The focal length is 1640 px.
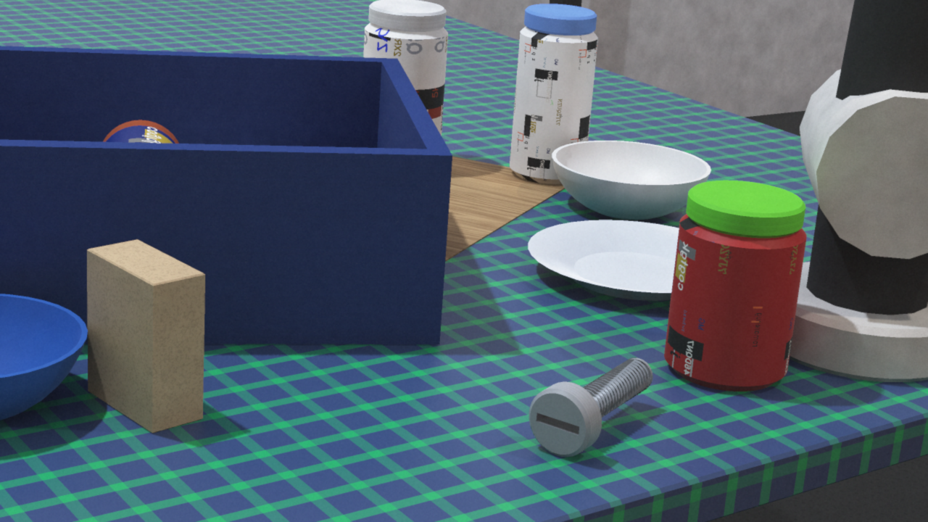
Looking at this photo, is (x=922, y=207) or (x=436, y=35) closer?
(x=922, y=207)

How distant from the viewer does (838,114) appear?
97.7 cm

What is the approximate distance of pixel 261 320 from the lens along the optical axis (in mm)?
978

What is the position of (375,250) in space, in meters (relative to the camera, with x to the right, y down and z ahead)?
(-0.053, -0.006, 0.975)

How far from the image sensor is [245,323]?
97.7 cm

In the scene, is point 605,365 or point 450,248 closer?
point 605,365

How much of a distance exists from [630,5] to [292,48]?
251.7 centimetres

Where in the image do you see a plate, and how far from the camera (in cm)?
[612, 257], 117.3 cm

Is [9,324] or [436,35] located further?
[436,35]

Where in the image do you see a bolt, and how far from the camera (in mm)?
(582,409), 851 mm

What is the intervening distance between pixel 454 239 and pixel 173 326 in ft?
1.243

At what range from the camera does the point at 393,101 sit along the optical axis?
1125 millimetres

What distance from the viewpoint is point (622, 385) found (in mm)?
901

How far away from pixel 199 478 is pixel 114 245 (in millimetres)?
147

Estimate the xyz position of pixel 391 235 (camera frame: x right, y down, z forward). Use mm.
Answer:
(-43, -15, 973)

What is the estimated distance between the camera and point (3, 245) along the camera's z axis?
36.89 inches

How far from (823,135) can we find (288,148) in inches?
12.52

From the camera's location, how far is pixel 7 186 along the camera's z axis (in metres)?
0.926

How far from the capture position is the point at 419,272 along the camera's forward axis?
0.984 metres
